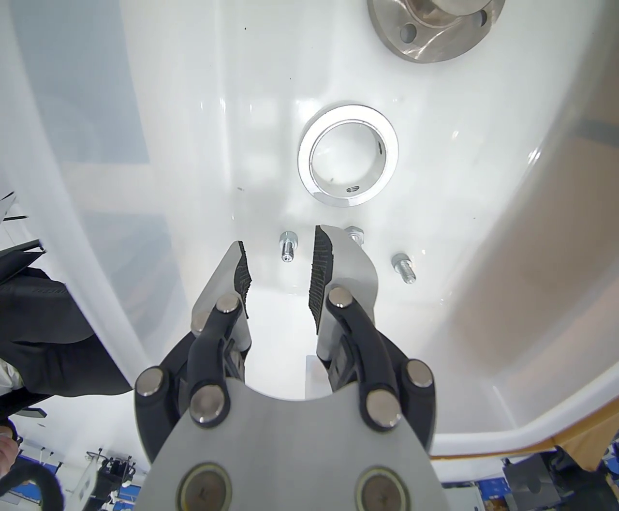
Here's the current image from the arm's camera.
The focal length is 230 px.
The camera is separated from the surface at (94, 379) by 63 centimetres.
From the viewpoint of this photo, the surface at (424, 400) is 6 centimetres away.
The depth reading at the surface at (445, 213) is 14 centimetres.
